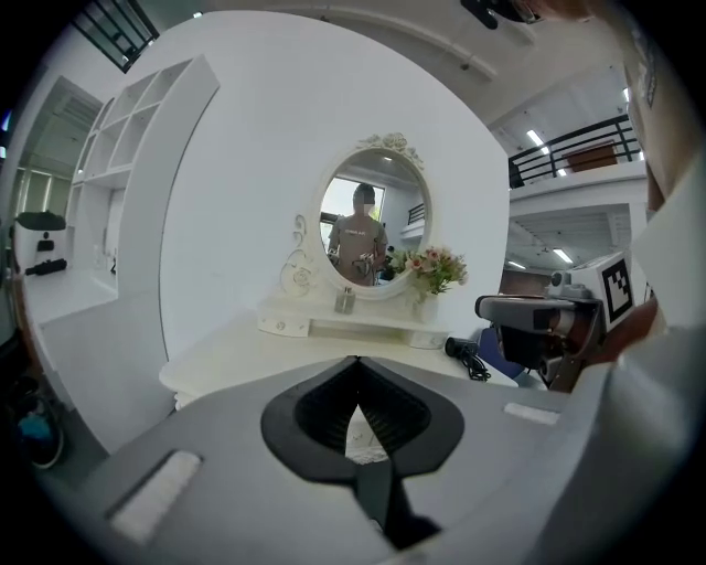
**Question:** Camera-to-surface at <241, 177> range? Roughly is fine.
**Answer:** ~0.53 metres

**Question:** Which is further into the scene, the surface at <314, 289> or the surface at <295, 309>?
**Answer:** The surface at <314, 289>

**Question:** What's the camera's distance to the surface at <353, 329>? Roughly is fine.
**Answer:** ~0.66 metres

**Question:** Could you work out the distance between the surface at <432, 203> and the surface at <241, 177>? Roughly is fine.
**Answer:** ~0.80 metres

